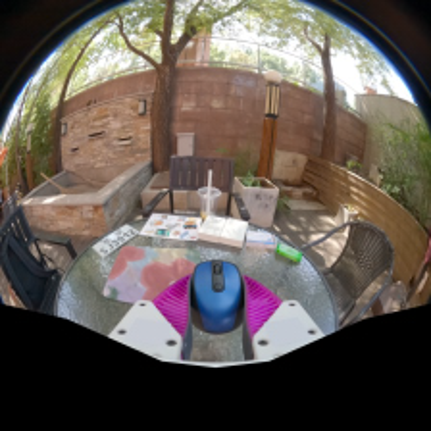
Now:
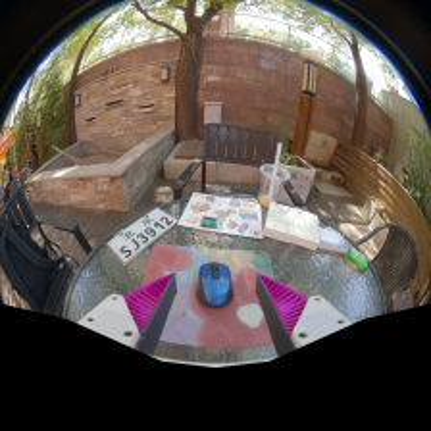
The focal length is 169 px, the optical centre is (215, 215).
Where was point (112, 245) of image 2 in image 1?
[95, 247]
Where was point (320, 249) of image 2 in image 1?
[248, 246]
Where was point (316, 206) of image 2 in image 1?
[286, 222]
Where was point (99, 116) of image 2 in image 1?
[82, 147]
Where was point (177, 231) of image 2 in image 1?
[138, 238]
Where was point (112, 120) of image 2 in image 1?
[94, 151]
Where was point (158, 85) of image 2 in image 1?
[136, 118]
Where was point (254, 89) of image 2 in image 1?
[224, 117]
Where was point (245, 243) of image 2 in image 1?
[184, 244]
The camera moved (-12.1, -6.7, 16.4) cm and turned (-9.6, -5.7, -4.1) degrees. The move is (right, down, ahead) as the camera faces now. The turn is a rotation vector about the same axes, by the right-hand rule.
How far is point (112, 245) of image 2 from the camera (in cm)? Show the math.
In image 1: (95, 247)
Lens distortion: too large to triangulate
Depth ≈ 33.8 cm
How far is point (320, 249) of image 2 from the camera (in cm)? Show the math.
In image 1: (248, 246)
Lens distortion: too large to triangulate
Depth ≈ 37.1 cm
